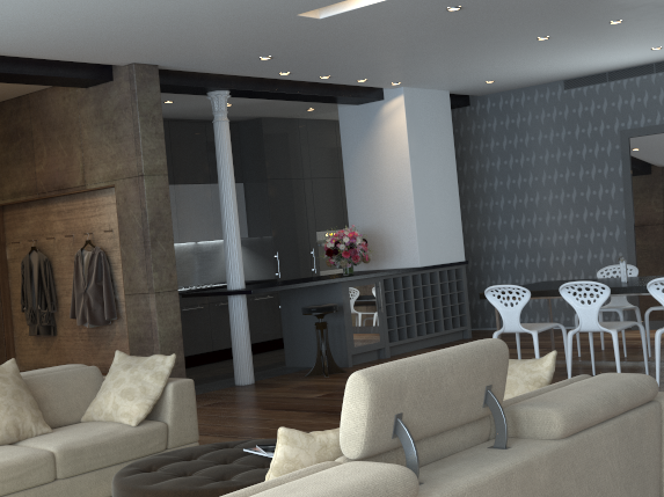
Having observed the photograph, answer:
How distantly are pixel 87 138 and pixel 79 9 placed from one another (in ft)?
8.55

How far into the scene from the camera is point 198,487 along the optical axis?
4.31 meters

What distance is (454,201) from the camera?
40.4 ft

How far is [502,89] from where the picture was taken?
1272 centimetres

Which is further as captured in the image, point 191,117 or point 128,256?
point 191,117

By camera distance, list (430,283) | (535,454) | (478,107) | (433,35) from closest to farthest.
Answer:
(535,454)
(433,35)
(430,283)
(478,107)

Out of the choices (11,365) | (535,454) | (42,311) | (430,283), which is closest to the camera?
(535,454)

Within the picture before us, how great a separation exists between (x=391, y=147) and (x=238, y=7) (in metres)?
4.96

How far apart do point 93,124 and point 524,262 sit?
6016mm

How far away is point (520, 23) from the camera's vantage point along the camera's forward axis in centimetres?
861

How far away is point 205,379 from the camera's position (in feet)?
35.4

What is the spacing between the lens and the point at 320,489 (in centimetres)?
264

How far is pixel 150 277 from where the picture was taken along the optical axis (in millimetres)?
8758

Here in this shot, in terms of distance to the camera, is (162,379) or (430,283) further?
(430,283)

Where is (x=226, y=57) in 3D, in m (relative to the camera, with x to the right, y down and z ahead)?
(-0.91, -1.66, 8.87)

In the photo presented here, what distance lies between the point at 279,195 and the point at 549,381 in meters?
9.18

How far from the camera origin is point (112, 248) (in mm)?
9237

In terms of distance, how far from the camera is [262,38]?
8.22 metres

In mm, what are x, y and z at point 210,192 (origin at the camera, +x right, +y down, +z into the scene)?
(-1536, -703, 12937)

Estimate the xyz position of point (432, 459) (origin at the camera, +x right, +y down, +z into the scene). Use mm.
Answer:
(326, 682, 3346)

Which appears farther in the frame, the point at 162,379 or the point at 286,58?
the point at 286,58

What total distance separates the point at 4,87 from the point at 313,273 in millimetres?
5469

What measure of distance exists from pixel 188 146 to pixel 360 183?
2.25 meters
